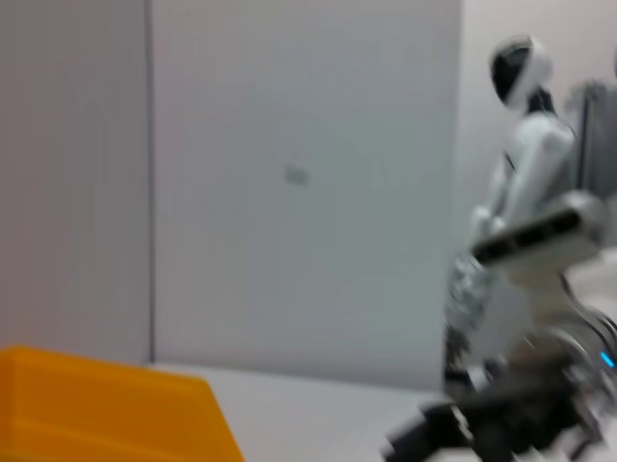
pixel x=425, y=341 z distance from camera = 77.5 cm.
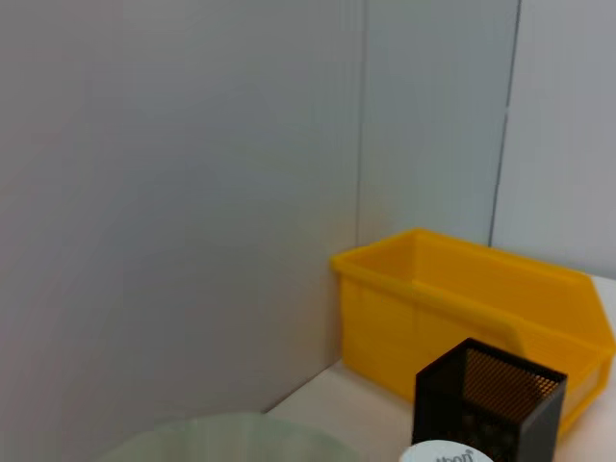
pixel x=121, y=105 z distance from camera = 34.2 cm.
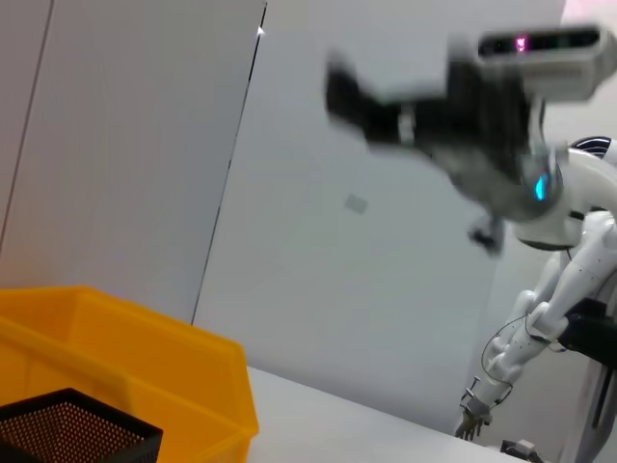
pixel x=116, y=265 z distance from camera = 64.9 cm.
